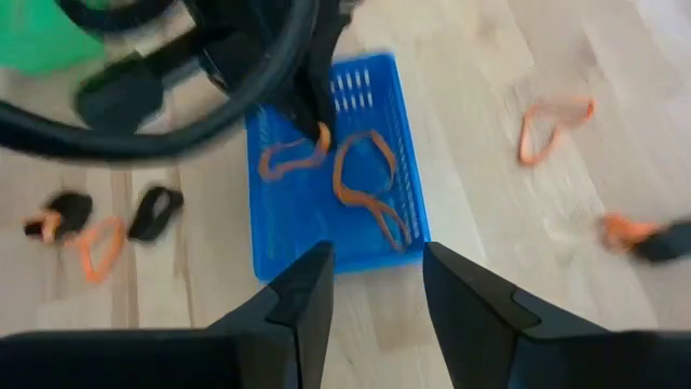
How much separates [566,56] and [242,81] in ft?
0.921

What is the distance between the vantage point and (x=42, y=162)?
0.339 m

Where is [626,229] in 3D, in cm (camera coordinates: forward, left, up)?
(24.1, -19.4, -2.2)

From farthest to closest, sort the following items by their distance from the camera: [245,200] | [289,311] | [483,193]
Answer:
[245,200] > [483,193] > [289,311]

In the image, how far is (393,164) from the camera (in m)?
0.280

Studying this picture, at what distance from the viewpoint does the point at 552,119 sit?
284 millimetres

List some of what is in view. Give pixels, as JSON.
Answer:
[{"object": "orange rubber band", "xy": [287, 159]}]

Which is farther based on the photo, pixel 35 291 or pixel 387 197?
pixel 35 291

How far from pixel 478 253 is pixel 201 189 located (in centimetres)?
23.8

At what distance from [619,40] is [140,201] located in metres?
0.428

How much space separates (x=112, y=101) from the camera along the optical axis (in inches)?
5.37

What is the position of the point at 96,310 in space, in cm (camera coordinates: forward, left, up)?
(29.1, 21.0, -9.5)

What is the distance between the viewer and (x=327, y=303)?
0.094 meters

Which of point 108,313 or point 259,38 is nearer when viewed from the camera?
point 259,38

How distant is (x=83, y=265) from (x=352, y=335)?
0.790 ft

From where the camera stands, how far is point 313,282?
77 mm

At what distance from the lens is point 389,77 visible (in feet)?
0.843

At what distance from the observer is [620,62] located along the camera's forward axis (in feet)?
0.951
